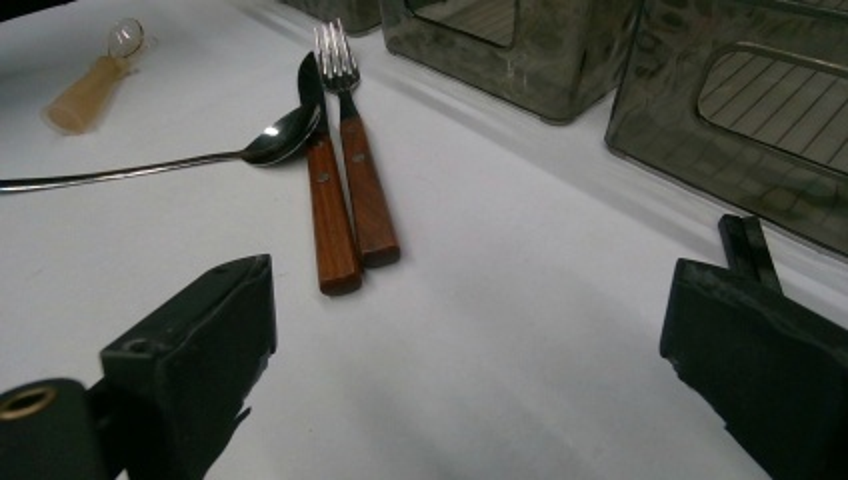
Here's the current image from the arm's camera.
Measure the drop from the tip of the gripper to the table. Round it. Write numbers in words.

five centimetres

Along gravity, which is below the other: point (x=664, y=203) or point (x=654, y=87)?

point (x=664, y=203)

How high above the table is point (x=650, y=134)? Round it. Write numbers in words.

two centimetres

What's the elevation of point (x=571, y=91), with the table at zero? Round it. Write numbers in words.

two centimetres

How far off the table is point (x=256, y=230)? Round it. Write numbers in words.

zero centimetres

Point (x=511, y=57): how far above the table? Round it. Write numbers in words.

three centimetres

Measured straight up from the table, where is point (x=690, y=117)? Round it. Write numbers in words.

three centimetres

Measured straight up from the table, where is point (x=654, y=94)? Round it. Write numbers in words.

four centimetres

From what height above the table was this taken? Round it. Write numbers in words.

fourteen centimetres

